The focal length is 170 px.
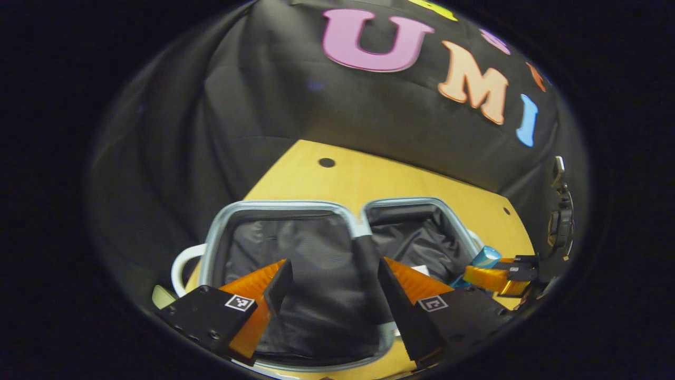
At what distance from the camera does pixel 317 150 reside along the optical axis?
57.3cm

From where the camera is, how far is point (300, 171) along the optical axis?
18.45 inches

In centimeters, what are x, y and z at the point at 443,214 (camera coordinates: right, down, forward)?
(24.5, 5.5, 33.2)

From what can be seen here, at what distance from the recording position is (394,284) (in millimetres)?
89

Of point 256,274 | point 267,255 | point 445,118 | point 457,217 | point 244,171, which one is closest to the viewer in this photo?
point 256,274

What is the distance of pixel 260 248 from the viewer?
23.7 cm

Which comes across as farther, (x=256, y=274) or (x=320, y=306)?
(x=320, y=306)

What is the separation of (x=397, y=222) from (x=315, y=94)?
19.09 inches

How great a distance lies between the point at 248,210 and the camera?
0.837 feet

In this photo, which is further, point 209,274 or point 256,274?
point 209,274

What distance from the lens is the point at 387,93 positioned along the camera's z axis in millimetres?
404

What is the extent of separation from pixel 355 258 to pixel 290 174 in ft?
1.05

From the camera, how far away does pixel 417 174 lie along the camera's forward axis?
0.56 meters

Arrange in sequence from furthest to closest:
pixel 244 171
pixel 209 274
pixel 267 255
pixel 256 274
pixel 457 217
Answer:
pixel 244 171
pixel 457 217
pixel 267 255
pixel 209 274
pixel 256 274

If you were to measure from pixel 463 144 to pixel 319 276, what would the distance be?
62.9 cm

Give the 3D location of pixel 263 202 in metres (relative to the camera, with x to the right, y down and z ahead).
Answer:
(-0.125, 0.017, 0.267)

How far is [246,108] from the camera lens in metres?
0.48

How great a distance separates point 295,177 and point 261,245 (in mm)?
251

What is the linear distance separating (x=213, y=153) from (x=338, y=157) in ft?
1.70

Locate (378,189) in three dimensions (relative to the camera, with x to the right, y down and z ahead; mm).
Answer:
(115, -12, 460)

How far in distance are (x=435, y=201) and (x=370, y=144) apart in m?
0.33

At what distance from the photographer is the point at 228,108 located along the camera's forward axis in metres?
0.45

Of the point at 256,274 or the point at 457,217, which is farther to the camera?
the point at 457,217
